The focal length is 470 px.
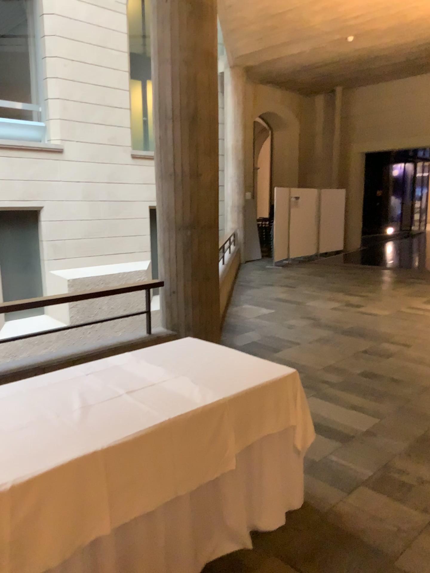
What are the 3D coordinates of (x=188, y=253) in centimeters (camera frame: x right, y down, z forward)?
(-21, -22, 390)

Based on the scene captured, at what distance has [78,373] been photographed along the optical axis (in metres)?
2.40

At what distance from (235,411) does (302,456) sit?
97cm

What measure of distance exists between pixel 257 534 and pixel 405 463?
1131 mm

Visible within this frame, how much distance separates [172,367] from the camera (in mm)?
2512

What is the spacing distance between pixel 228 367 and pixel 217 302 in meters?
1.91

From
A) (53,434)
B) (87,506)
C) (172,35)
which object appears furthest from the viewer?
(172,35)

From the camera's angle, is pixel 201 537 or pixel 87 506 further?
pixel 201 537

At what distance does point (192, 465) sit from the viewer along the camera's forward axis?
1.94 metres

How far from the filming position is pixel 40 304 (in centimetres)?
323

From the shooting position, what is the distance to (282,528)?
2.35 meters

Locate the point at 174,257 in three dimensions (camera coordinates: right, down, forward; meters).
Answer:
(-0.33, -0.19, 3.93)

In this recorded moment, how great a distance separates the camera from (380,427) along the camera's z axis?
11.0 ft

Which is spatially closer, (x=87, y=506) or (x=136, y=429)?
(x=87, y=506)

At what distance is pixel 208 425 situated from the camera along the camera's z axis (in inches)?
78.5

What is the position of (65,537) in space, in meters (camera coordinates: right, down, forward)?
(-0.49, 0.84, 1.55)

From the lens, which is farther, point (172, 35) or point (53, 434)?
point (172, 35)

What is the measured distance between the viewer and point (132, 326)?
3.88 meters

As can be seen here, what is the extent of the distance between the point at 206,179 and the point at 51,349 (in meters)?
1.76

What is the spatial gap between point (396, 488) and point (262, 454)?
95 cm

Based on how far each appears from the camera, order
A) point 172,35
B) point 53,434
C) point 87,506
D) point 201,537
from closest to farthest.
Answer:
point 87,506, point 53,434, point 201,537, point 172,35

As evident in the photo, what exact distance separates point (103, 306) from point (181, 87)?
1816mm

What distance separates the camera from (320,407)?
3709 millimetres
